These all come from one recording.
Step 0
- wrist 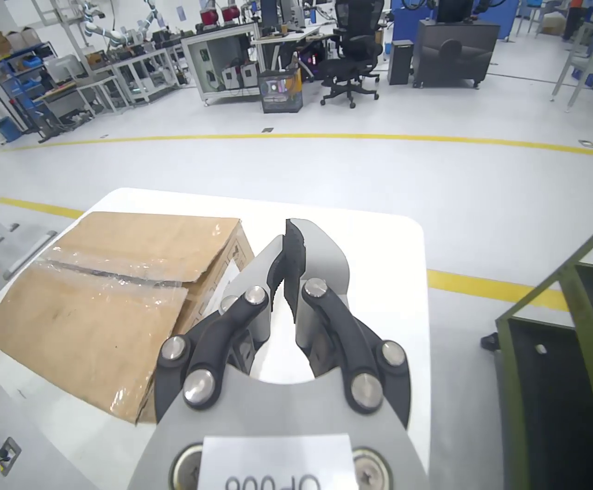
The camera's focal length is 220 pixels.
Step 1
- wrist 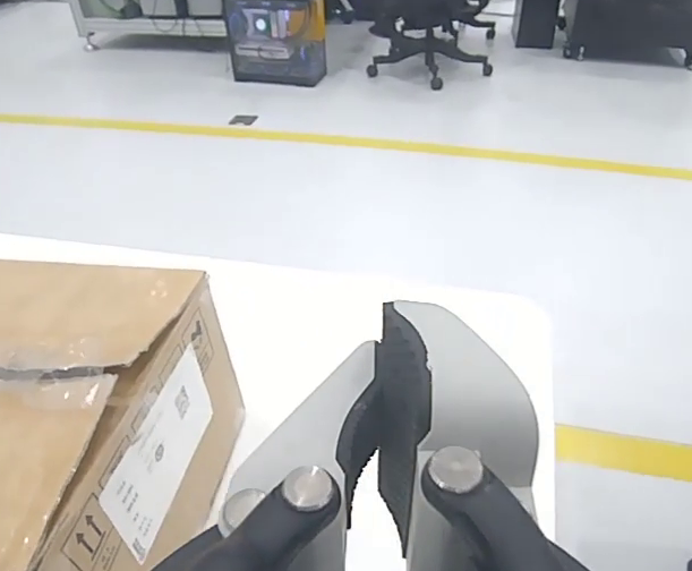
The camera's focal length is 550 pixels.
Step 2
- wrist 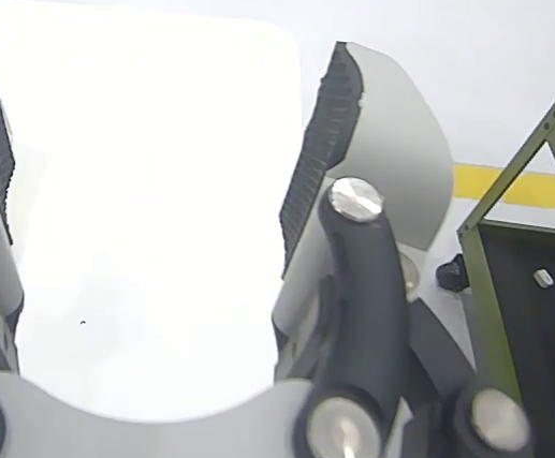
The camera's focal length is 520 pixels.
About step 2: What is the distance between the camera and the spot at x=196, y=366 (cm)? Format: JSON {"answer_cm": 41}
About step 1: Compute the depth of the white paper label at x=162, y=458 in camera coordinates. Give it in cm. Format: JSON {"answer_cm": 36}
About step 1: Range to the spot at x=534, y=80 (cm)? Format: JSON {"answer_cm": 303}
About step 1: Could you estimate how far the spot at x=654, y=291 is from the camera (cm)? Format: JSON {"answer_cm": 159}
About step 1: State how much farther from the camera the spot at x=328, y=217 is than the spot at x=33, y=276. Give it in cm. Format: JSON {"answer_cm": 154}
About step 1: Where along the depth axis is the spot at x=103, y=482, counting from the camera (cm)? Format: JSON {"answer_cm": 30}
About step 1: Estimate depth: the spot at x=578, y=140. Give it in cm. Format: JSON {"answer_cm": 242}
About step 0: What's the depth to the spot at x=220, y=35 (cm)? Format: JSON {"answer_cm": 269}
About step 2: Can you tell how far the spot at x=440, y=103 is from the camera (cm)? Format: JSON {"answer_cm": 149}
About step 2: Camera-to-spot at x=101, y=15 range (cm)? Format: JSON {"answer_cm": 58}
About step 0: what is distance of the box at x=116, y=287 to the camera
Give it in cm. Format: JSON {"answer_cm": 27}
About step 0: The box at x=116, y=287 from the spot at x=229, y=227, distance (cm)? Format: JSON {"answer_cm": 15}
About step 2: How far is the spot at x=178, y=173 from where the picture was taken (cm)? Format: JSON {"answer_cm": 49}
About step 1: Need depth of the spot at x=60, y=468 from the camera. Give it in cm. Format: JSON {"answer_cm": 28}
